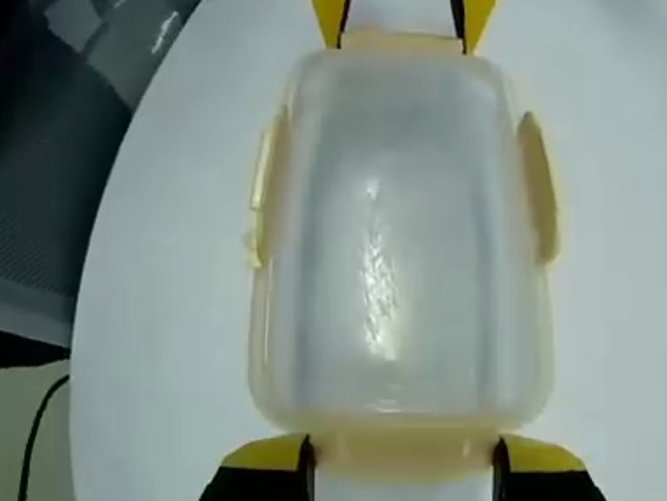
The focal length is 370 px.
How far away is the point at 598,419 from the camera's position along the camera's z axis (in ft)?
0.529

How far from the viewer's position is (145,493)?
0.613ft

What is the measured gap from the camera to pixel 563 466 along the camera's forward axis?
6.9 centimetres

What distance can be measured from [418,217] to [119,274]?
0.214m

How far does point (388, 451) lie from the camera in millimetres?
106

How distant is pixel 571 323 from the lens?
0.606 feet

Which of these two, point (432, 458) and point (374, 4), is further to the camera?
point (374, 4)

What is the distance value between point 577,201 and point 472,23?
0.140m

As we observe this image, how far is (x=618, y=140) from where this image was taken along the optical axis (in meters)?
0.224

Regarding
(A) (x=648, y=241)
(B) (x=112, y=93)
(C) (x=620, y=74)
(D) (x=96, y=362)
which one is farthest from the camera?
(B) (x=112, y=93)

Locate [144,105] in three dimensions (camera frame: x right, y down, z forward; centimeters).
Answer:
(-18.6, -13.9, 30.4)

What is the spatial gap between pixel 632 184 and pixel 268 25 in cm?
35.7

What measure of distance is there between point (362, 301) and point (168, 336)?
0.131m

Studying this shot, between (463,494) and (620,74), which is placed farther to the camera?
(620,74)

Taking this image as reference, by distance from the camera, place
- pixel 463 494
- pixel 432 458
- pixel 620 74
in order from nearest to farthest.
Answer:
pixel 432 458 < pixel 463 494 < pixel 620 74

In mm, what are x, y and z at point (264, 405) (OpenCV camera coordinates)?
(-39, 82, 184)

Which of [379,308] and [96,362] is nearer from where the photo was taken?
[379,308]

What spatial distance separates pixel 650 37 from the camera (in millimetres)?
272

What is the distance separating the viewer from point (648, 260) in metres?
0.188

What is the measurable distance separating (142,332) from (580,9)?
533 mm

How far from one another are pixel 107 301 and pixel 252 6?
0.326 metres

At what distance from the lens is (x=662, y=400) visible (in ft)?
0.506

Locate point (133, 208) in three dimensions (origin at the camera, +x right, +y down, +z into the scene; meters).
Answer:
(-0.159, -0.035, 0.261)
